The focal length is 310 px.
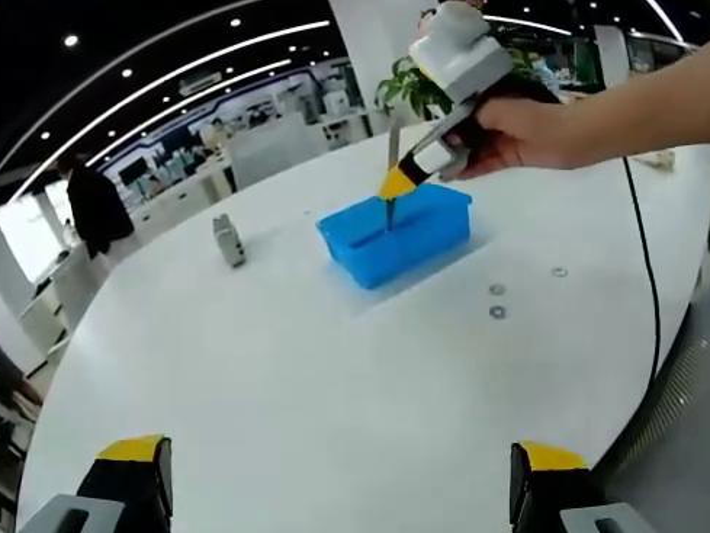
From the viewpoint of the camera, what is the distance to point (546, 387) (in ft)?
0.593

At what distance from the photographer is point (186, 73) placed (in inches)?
147.06

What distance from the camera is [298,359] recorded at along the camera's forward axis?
0.918 feet

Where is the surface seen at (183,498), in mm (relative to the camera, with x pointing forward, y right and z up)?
(169, -142, -189)

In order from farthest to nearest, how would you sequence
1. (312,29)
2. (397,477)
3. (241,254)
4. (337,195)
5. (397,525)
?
(312,29) > (337,195) > (241,254) > (397,477) > (397,525)

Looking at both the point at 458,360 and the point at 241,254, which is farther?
the point at 241,254

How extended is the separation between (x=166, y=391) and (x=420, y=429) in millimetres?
285

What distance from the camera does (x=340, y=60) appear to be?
4.396 metres

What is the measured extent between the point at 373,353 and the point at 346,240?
196mm

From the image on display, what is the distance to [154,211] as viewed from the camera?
2.253 meters

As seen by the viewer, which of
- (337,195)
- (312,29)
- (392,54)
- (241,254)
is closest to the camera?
(241,254)

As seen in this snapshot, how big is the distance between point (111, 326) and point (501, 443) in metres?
0.692

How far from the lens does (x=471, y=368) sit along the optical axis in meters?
0.218

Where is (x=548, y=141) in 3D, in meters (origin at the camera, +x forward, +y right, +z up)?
(0.186, 0.146, 0.098)

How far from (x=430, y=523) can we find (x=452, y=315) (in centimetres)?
18.1

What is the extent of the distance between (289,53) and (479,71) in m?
5.354

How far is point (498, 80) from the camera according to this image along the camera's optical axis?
18.9 cm

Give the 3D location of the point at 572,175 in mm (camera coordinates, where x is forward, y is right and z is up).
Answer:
(453, 409, 181)

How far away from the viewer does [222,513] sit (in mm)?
157

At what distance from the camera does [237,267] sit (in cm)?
49.2

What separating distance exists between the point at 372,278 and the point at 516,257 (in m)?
0.165

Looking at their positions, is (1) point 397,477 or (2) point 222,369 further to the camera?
(2) point 222,369
